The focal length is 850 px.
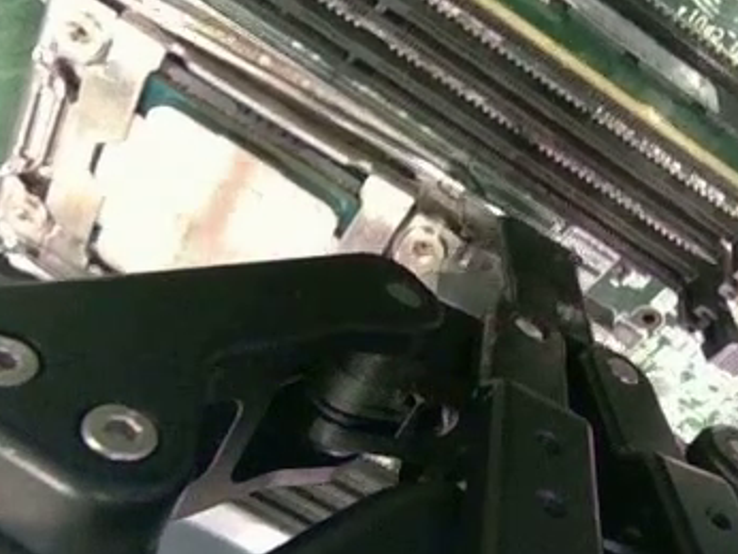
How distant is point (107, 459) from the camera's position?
0.237ft

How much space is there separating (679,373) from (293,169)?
3.42 inches

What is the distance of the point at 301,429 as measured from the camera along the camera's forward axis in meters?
0.11

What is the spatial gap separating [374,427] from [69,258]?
0.319 ft

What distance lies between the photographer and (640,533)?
9.5 cm

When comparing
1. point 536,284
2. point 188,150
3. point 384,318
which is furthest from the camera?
point 188,150

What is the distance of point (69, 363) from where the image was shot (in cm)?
8.0

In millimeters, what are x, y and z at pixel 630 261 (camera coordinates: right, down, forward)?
(48, -3, 150)

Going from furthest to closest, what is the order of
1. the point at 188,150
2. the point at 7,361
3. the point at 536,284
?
1. the point at 188,150
2. the point at 536,284
3. the point at 7,361

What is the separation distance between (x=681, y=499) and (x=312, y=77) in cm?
9.3

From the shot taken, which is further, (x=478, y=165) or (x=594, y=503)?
(x=478, y=165)

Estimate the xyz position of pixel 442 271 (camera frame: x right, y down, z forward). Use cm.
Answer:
(1.4, -0.1, 15.9)

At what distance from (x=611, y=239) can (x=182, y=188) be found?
0.08 m

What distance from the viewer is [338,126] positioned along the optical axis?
15.3cm

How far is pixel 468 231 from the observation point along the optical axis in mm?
156

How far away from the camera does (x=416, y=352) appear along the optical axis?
0.11 metres

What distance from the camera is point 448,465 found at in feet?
0.32

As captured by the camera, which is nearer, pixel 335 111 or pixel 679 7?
pixel 679 7

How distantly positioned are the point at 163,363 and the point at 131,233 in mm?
95

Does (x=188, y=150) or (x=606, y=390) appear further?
(x=188, y=150)

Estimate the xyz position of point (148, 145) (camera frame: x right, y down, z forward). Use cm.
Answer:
(-4.0, -2.4, 16.0)

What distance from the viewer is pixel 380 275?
0.12m
